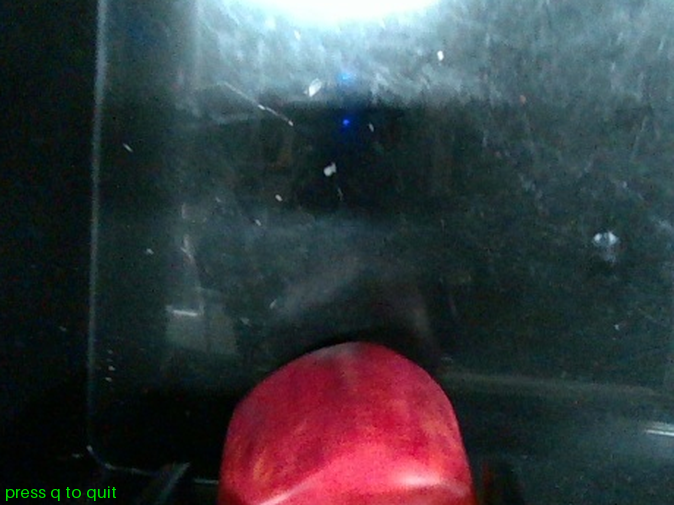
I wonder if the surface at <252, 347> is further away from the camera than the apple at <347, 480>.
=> Yes
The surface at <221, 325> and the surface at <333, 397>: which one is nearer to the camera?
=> The surface at <333, 397>
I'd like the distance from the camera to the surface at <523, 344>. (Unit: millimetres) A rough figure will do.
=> ~184 millimeters
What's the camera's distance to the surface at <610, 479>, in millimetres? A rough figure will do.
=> ~199 millimeters
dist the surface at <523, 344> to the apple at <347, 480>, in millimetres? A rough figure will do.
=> ~87 millimeters
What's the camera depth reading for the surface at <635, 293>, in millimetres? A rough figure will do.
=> ~176 millimeters
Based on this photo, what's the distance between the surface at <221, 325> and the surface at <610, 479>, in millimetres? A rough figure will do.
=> ~150 millimeters
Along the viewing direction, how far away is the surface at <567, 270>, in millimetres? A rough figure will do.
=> ~175 millimeters
